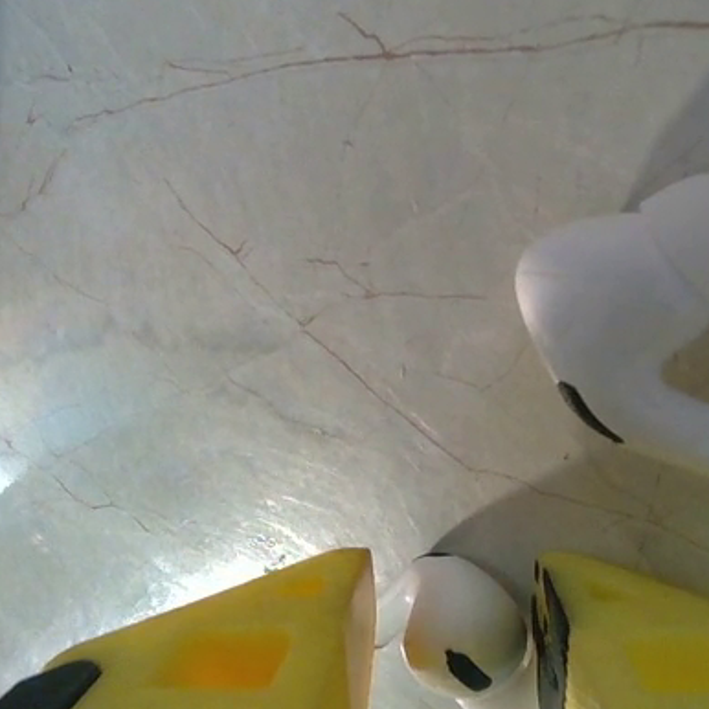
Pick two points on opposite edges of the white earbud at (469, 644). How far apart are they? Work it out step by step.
Real size: about 1.5 cm
Endpoints: (430, 689), (510, 598)
Apparent size = sqrt((510 - 430)^2 + (689 - 598)^2) = 121 px
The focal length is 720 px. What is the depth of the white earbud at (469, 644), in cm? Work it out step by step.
Distance = focal length * real size / apparent size = 720 * 1.5 / 121 = 8.9 cm
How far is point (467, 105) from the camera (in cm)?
7.6
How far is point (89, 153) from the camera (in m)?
0.12
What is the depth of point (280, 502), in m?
0.12
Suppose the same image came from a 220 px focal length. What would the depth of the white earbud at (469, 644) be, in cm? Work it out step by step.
Distance = focal length * real size / apparent size = 220 * 1.5 / 121 = 2.7 cm
